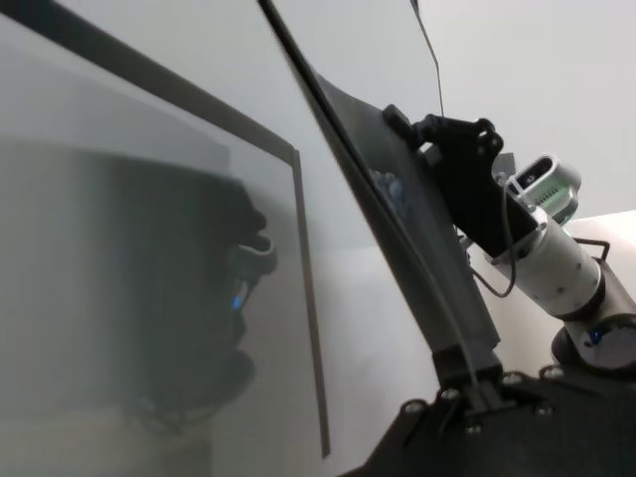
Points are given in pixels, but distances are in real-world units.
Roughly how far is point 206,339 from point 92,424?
8.8 centimetres

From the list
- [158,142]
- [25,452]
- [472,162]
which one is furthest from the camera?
[472,162]

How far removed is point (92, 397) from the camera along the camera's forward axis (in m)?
0.26

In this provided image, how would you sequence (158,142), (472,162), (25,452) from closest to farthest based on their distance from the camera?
1. (25,452)
2. (158,142)
3. (472,162)

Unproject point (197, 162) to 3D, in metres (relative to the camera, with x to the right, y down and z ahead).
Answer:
(-0.075, -0.051, 0.349)

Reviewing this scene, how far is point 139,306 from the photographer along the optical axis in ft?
0.95

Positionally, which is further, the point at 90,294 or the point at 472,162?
the point at 472,162

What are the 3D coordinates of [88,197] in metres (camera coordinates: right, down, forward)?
(-0.106, -0.024, 0.270)

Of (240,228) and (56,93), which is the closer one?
(56,93)

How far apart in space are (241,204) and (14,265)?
0.17 metres

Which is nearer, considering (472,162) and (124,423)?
(124,423)

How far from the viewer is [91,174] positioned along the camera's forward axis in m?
0.27

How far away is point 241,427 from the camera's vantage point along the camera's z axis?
356mm

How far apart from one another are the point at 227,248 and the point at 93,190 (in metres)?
0.11

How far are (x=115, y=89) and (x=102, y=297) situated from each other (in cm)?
10.3

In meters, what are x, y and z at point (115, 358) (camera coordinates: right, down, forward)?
(-0.095, 0.049, 0.272)

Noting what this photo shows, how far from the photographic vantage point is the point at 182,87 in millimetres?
346

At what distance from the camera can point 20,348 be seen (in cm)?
23.1

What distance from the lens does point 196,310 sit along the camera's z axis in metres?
0.33

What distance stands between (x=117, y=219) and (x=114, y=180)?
0.061 feet

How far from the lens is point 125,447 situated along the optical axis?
0.890ft

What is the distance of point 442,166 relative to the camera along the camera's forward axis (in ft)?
1.65

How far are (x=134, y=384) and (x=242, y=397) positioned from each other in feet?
0.31
